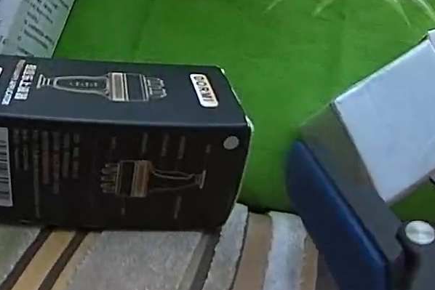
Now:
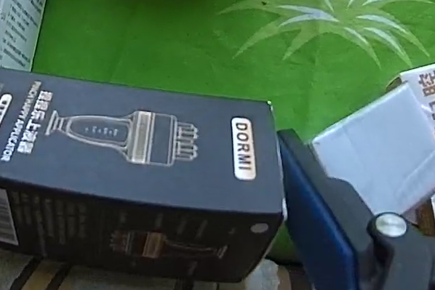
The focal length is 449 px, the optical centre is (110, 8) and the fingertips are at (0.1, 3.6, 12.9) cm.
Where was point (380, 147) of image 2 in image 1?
[404, 106]
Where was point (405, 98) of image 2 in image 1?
[428, 58]
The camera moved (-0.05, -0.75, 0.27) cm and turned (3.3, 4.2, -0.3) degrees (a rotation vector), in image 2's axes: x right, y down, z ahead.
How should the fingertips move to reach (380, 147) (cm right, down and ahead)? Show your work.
In image 1: (404, 106)
Lens distortion: too large to triangulate
Depth ≈ 10.6 cm
Right of the camera ≈ 7.7 cm
Down from the camera ≈ 3.9 cm
Offset = (right, down, depth) − fingertips = (7.7, 3.9, 10.6) − (0.1, 3.6, 12.9) = (7.6, 0.3, -2.3) cm
Between the fingers? no
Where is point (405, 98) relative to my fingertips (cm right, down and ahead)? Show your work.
In image 1: (428, 58)
Lens distortion: too large to triangulate
Depth ≈ 11.1 cm
Right of the camera ≈ 8.8 cm
Down from the camera ≈ 2.7 cm
Offset = (right, down, depth) − fingertips = (8.8, 2.7, 11.1) − (0.1, 3.6, 12.9) = (8.7, -0.9, -1.8) cm
Between the fingers? no
